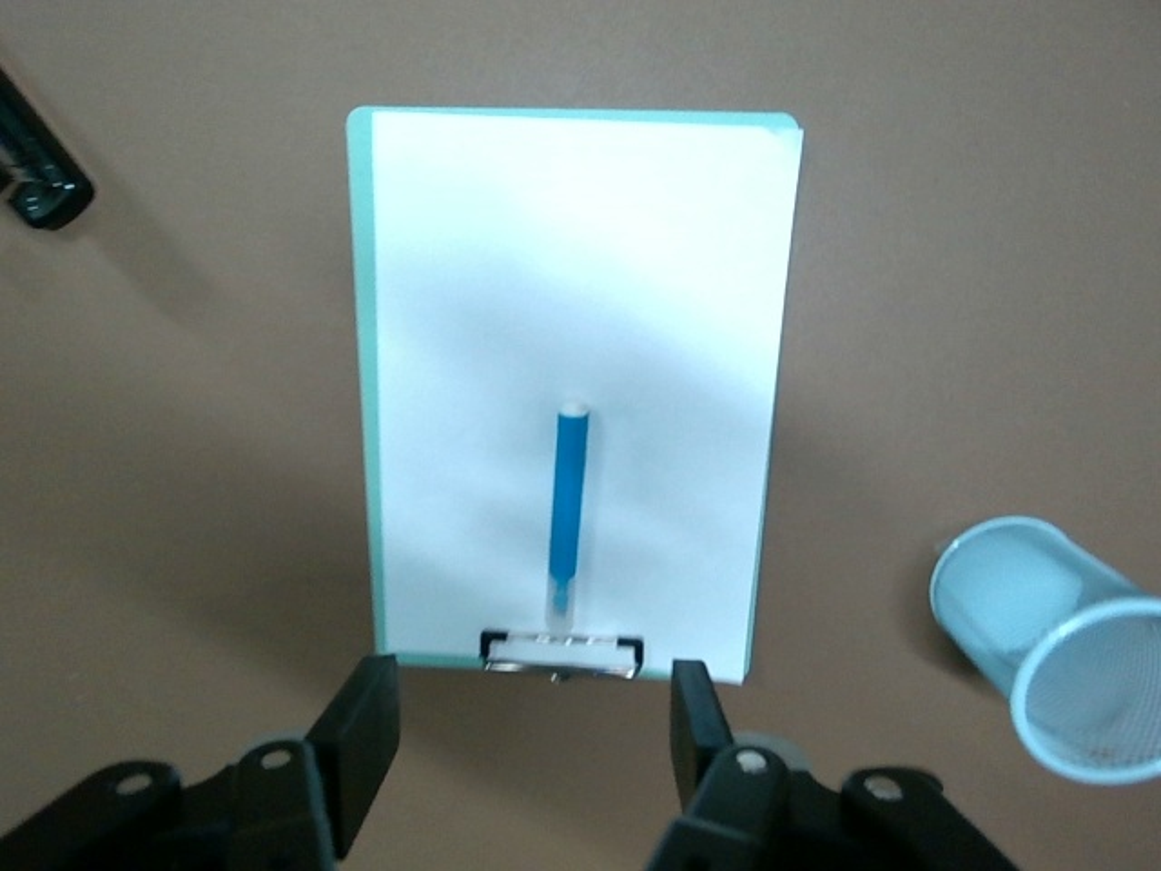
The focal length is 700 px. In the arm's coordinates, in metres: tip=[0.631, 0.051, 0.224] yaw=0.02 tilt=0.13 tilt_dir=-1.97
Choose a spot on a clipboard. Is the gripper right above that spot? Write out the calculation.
Clipboard: pixel (554, 258)
Spot straight below the gripper: (581, 456)
Gap right in the image ≈ -0.013 m
Gap up in the image ≈ 0.102 m
Image right, in the arm's axes = (cos(yaw), sin(yaw)) = (cos(0.02), sin(0.02)) = (1.000, 0.020)
Image up, in the arm's axes = (-sin(yaw), cos(yaw)) = (-0.020, 1.000)
Move = gap right · image right + gap up · image up = -0.013 · (1.000, 0.020) + 0.102 · (-0.020, 1.000) = (-0.015, 0.102) m
New position = tip + move = (0.631, 0.051) + (-0.015, 0.102) = (0.616, 0.153) m
Length of the move = √((-0.015)² + 0.102²) = 0.103 m
Lined up (within 0.02 m)? 0.103 ≥ 0.02, so no
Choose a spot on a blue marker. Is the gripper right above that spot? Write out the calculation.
Blue marker: pixel (574, 416)
Spot straight below the gripper: (581, 456)
Gap right in the image ≈ -0.004 m
Gap up in the image ≈ 0.022 m
Image right, in the arm's axes = (cos(yaw), sin(yaw)) = (cos(0.02), sin(0.02)) = (1.000, 0.020)
Image up, in the arm's axes = (-sin(yaw), cos(yaw)) = (-0.020, 1.000)
Move = gap right · image right + gap up · image up = -0.004 · (1.000, 0.020) + 0.022 · (-0.020, 1.000) = (-0.004, 0.022) m
New position = tip + move = (0.631, 0.051) + (-0.004, 0.022) = (0.627, 0.073) m
Length of the move = √((-0.004)² + 0.022²) = 0.022 m
Lined up (within 0.02 m)? 0.022 ≥ 0.02, so no
